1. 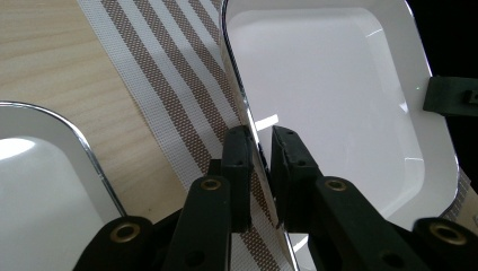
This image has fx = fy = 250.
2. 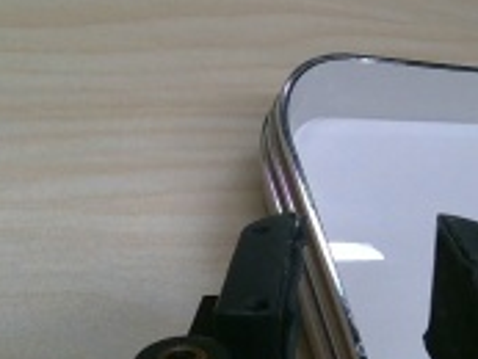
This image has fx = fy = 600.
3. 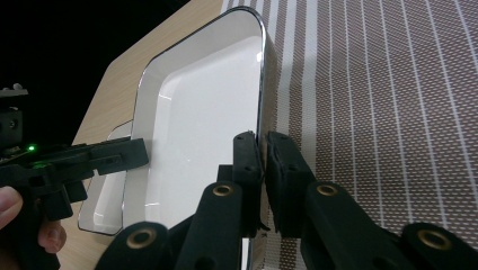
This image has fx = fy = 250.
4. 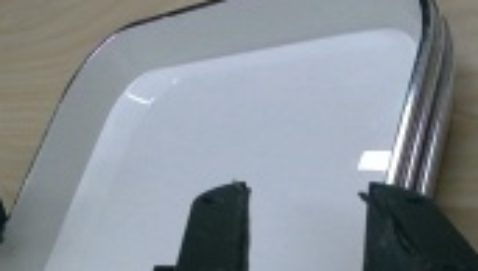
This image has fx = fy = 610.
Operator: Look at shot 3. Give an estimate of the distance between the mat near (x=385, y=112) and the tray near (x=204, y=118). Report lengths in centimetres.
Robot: Somewhere around 12.1 cm.
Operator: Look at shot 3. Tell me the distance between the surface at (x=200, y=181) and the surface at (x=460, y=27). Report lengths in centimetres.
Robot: 18.5 cm or so.
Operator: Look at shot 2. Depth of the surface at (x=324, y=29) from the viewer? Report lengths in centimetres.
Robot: The surface at (x=324, y=29) sits about 22.5 cm away.
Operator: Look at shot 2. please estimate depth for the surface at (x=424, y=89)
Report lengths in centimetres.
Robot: Depth: 19.0 cm.
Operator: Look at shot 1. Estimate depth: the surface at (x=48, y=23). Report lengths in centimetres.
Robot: Close to 14.8 cm.
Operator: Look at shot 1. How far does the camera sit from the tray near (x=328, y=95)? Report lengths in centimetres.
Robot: Close to 16.3 cm.
